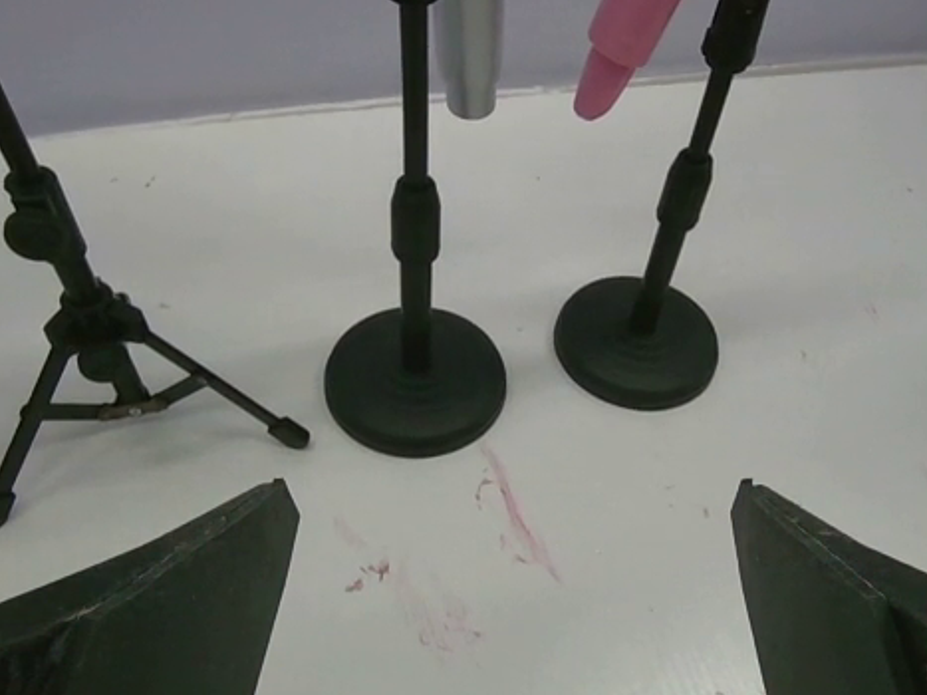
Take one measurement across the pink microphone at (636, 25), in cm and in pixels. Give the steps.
True size ≈ 2.9 cm
Opposite edges: (599, 8), (659, 35)
Size in pixels = √((659 − 599)² + (35 − 8)²) = 66 px
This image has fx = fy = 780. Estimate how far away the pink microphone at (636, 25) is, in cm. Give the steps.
Distance from the camera = focal length × true size ÷ size in pixels = 780 × 2.9 ÷ 66 = 34.3 cm
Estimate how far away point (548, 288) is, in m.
0.55
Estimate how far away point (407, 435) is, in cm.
44.3
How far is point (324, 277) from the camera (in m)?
0.53
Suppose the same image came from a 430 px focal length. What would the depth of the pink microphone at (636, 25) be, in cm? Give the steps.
Distance from the camera = focal length × true size ÷ size in pixels = 430 × 2.9 ÷ 66 = 18.9 cm
